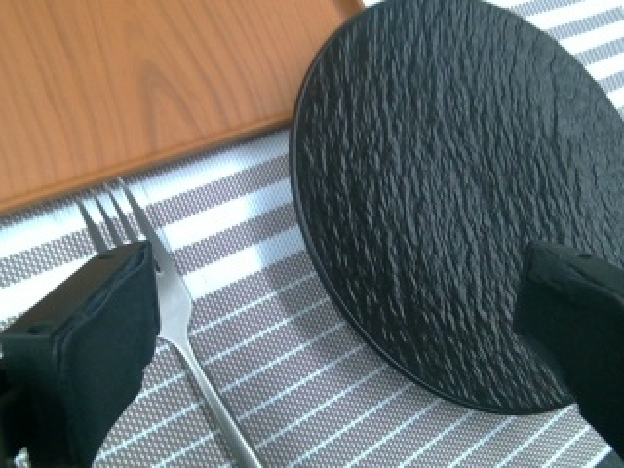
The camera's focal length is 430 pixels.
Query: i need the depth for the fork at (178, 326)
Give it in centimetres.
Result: 16.8 cm
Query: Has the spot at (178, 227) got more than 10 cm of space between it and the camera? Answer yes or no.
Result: Yes
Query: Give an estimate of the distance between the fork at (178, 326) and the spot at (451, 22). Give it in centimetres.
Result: 20.6 cm
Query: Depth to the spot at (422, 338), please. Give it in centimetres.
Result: 17.9 cm
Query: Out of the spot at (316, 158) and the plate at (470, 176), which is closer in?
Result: The spot at (316, 158)
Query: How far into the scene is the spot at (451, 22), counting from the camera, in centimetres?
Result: 22.7 cm
